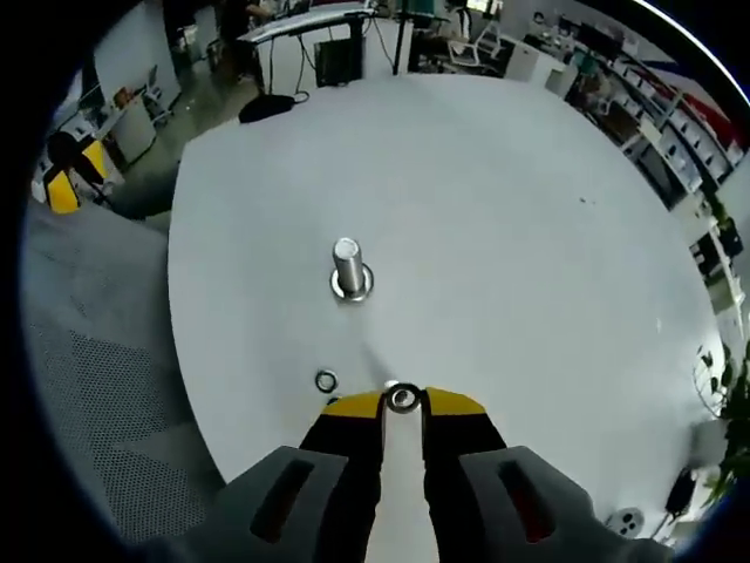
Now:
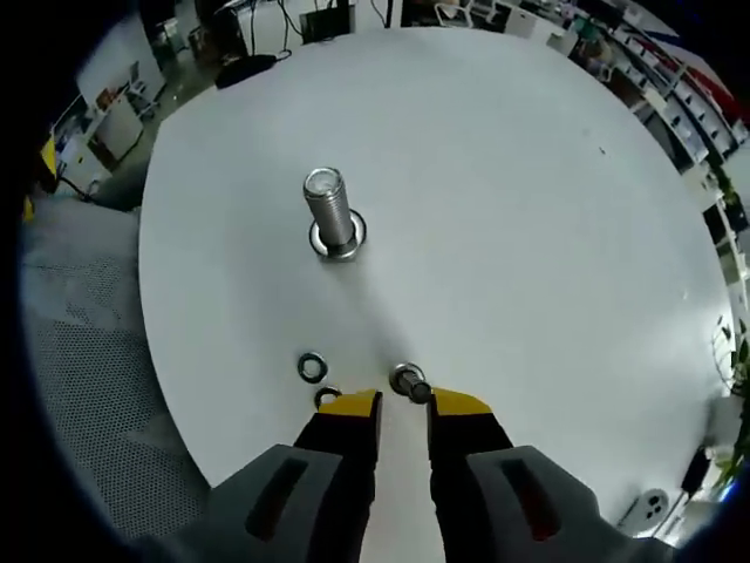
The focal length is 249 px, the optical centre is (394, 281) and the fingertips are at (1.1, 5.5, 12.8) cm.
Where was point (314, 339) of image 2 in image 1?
[329, 359]
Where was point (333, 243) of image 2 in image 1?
[349, 289]
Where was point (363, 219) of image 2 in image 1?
[371, 271]
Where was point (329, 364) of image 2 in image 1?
[340, 379]
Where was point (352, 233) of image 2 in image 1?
[362, 282]
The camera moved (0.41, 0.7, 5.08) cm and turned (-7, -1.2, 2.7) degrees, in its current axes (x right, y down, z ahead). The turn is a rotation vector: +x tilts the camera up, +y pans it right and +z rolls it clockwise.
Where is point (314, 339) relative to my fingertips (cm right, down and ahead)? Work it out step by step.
Same point in image 1: (329, 359)
Lens distortion: small
With the camera's turn undone = (329, 359) rotated by (7, 1.2, -2.7) degrees = (339, 329)
Shift in x = 339 − 314 = 25 px
Pixels from centre = 339 − 394 = -55 px
Depth = (focal length × move right − pixels from centre × move ahead) ÷ shift = (249 × 0.41 − (-55) × 5.08) ÷ 25 = (102.09 − (-279.4)) ÷ 25 = 381.49 ÷ 25 = 15.3 cm
Right of the camera ≈ -5.2 cm
Down from the camera ≈ 3.8 cm
Offset = (right, down, depth) − fingertips = (-5.2, 3.8, 15.3) − (1.1, 5.5, 12.8) = (-6.3, -1.7, 2.5) cm
Between the fingers? no
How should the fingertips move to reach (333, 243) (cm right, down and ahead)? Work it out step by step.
Same point in image 1: (349, 289)
Lens distortion: small
With the camera's turn undone = (349, 289) rotated by (7, 1.2, -2.7) degrees = (354, 261)
Shift in x = 354 − 333 = 21 px
Pixels from centre = 354 − 394 = -40 px
Depth = (focal length × move right − pixels from centre × move ahead) ÷ shift = (249 × 0.41 − (-40) × 5.08) ÷ 21 = (102.09 − (-203.2)) ÷ 21 = 305.29 ÷ 21 = 14.5 cm
Right of the camera ≈ -3.7 cm
Down from the camera ≈ -2.3 cm
Offset = (right, down, depth) − fingertips = (-3.7, -2.3, 14.5) − (1.1, 5.5, 12.8) = (-4.8, -7.8, 1.7) cm
Between the fingers? no
